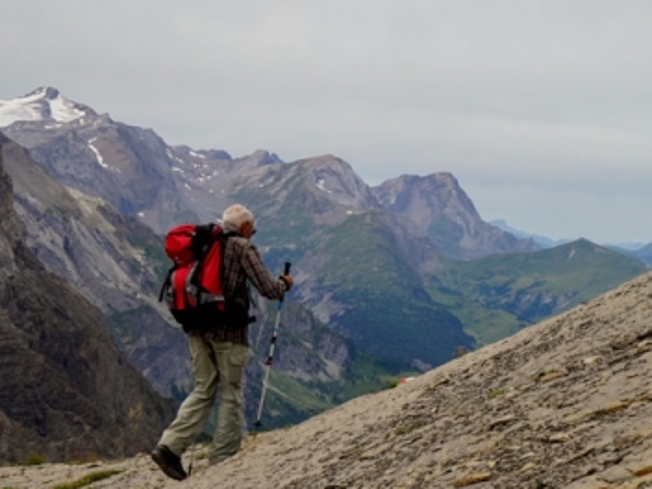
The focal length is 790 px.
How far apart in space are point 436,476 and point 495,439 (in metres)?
1.03

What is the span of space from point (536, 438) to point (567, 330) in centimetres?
612

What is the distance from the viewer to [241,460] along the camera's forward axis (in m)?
16.3

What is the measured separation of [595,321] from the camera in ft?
50.4

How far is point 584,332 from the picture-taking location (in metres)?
14.8

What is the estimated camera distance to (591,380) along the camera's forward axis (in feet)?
37.3

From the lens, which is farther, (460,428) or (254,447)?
(254,447)

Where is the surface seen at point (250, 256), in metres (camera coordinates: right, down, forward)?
(-1.41, 0.23, 15.16)

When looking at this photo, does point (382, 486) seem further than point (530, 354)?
No

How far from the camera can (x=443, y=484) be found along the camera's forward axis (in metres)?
9.73

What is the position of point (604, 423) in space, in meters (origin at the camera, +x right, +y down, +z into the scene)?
(3.42, 2.20, 9.48)

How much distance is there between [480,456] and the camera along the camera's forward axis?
33.2 feet

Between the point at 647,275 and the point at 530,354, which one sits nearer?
the point at 530,354

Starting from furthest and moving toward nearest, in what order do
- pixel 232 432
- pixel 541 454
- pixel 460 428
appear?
pixel 232 432, pixel 460 428, pixel 541 454

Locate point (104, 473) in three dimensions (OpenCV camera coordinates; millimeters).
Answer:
(-6416, 6674, 23785)

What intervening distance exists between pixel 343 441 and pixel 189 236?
4792 mm

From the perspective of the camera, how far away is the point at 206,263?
15206mm

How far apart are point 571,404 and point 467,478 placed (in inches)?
83.4

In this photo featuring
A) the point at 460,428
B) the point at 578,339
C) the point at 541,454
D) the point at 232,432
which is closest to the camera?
the point at 541,454

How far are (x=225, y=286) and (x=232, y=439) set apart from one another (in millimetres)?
3796

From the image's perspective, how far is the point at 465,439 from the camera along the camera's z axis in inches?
438

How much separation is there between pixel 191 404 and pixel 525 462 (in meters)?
8.50

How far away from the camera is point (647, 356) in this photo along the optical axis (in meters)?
11.4
